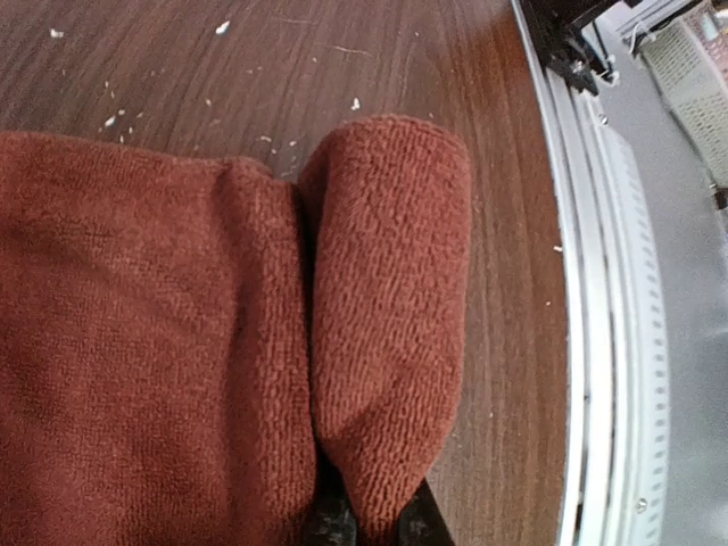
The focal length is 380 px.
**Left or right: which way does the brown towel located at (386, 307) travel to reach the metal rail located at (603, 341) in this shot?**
right

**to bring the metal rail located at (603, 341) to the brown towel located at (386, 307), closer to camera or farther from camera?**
closer

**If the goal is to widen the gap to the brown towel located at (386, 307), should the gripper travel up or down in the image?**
down

